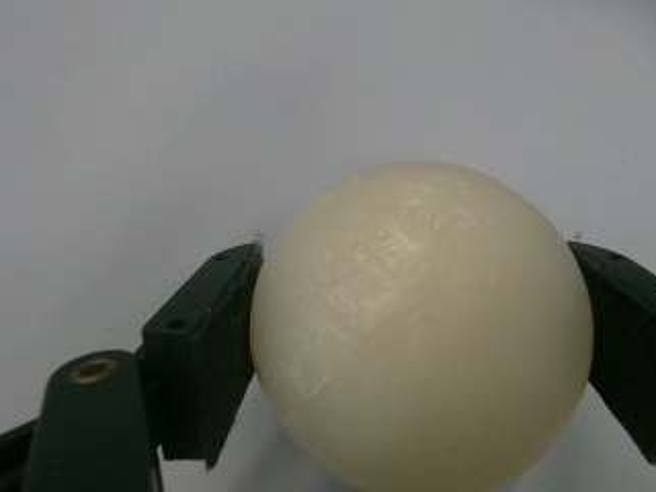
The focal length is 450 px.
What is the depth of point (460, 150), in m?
0.151
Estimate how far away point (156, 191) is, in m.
0.145
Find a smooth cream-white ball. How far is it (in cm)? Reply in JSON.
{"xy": [423, 324], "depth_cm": 7.1}
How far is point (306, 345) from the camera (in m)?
0.073
